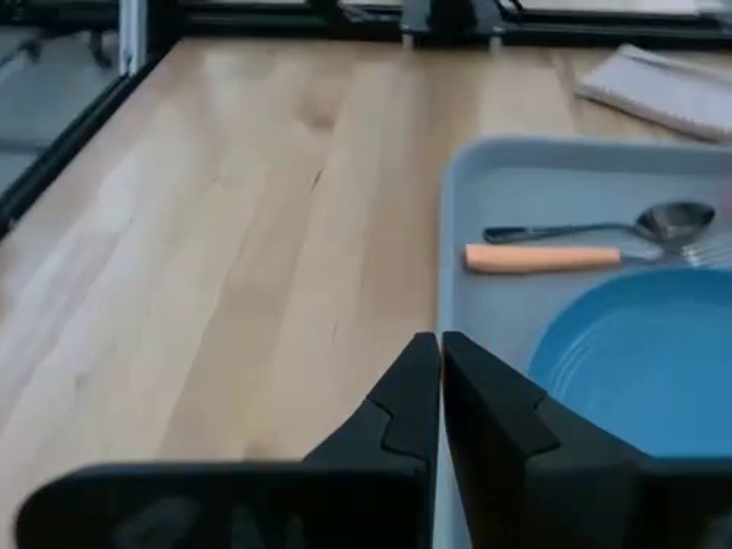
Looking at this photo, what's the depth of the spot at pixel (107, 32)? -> about 66.2 centimeters
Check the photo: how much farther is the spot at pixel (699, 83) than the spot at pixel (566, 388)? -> about 24.5 centimeters
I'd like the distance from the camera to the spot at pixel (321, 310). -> about 33.5 centimeters
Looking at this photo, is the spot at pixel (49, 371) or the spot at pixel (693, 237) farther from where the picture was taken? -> the spot at pixel (693, 237)
